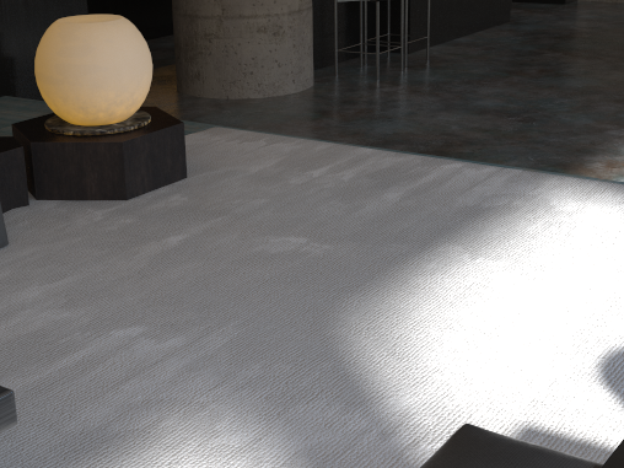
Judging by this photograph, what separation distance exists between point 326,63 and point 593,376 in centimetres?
680

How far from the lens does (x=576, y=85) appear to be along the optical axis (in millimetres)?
8248

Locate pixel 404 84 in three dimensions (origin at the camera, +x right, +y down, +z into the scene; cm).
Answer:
(71, -116, 845)

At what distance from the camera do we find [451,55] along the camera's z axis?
377 inches

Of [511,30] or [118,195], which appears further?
[511,30]

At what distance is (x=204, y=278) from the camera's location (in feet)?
10.9

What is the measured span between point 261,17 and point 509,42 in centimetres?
319

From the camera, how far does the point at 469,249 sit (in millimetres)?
3526

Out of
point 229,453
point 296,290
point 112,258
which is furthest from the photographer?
point 112,258

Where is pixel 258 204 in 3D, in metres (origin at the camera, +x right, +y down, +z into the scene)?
(-0.20, -0.11, 4.02)

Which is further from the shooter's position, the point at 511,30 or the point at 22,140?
the point at 511,30

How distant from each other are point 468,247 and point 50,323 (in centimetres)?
136

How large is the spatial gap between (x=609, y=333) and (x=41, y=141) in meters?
2.23

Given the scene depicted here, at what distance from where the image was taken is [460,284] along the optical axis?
3252 millimetres

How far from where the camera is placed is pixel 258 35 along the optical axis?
26.0 feet

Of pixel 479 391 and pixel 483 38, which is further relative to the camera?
pixel 483 38

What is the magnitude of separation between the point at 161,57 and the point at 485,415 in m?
7.89

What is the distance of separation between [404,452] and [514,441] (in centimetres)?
71

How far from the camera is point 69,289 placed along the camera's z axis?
10.7 ft

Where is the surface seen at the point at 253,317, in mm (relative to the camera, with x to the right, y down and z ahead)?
(-164, 234, 3046)

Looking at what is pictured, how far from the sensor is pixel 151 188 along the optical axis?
4.22 m

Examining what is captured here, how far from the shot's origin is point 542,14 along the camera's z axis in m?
11.9

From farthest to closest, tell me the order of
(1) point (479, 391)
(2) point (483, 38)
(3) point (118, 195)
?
(2) point (483, 38) > (3) point (118, 195) > (1) point (479, 391)
